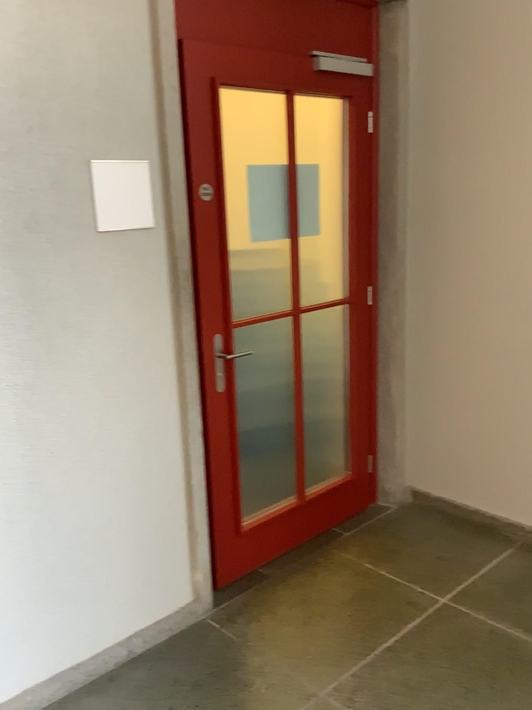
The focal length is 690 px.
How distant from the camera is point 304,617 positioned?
8.68ft

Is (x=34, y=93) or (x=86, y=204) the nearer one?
(x=34, y=93)

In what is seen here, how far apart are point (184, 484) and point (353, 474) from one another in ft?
3.78

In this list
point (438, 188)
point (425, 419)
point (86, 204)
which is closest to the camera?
point (86, 204)

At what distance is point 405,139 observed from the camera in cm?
321

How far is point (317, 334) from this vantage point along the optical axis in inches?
127

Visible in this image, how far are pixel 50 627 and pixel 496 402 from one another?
2.09 metres

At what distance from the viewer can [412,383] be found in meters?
3.47

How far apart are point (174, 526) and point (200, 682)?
55 centimetres

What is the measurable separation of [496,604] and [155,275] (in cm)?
180

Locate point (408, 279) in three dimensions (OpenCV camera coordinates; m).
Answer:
(0.70, -0.37, 3.36)

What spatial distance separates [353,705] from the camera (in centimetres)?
218

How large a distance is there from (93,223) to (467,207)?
1730 mm

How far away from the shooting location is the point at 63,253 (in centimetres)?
213

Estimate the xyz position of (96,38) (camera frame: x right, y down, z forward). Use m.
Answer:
(-0.51, -0.95, 2.10)

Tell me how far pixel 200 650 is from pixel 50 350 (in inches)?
47.5

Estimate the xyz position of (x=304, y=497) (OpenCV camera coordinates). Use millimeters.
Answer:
(180, 662, 3211)

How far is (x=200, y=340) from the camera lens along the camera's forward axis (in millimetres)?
2614

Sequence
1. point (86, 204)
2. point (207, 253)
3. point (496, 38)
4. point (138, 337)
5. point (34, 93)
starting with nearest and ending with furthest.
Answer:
point (34, 93) → point (86, 204) → point (138, 337) → point (207, 253) → point (496, 38)

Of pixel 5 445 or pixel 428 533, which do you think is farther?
pixel 428 533

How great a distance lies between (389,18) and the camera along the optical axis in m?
3.03

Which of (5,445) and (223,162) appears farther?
(223,162)

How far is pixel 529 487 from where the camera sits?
3107 mm
